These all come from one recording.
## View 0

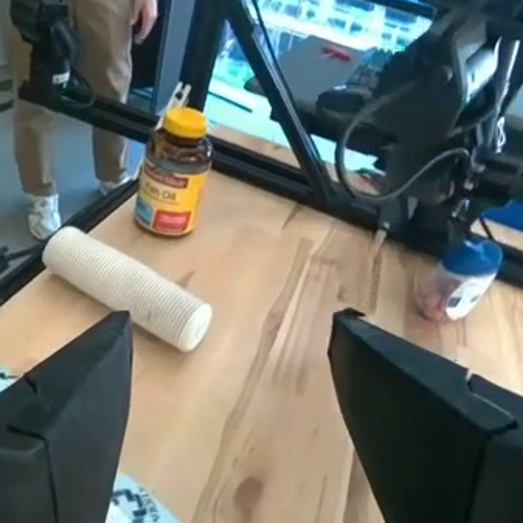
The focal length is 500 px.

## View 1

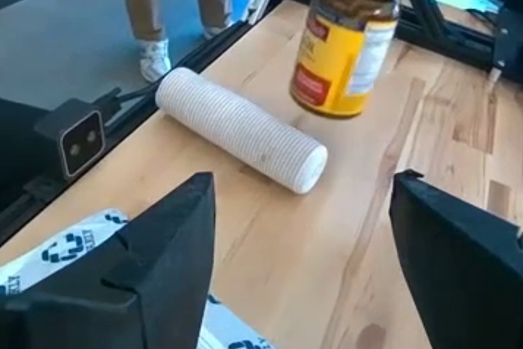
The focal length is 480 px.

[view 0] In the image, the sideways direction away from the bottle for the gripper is right.
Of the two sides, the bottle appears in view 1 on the right.
